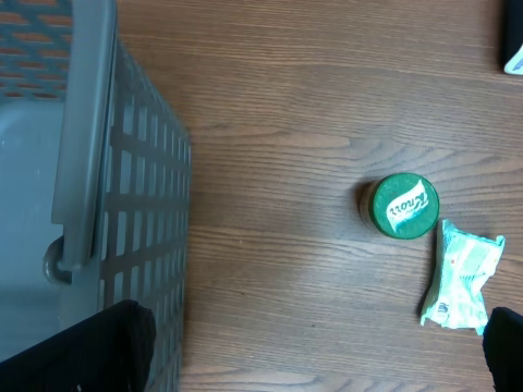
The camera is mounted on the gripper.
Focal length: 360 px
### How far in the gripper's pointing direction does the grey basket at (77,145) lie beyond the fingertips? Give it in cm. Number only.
7

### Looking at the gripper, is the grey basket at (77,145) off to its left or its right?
left

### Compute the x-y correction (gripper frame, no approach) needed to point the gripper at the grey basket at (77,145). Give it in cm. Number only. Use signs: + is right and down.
(-10, -3)

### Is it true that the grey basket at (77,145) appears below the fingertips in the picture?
no

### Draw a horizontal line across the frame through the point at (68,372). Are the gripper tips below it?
no

